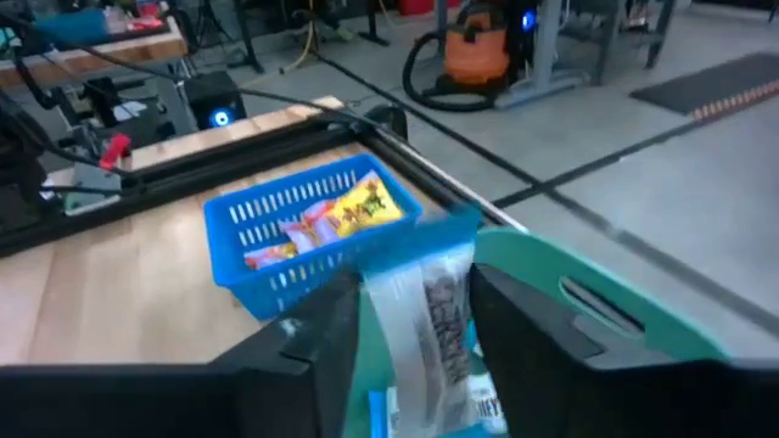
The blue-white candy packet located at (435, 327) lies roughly 12 millimeters from the fingertips.
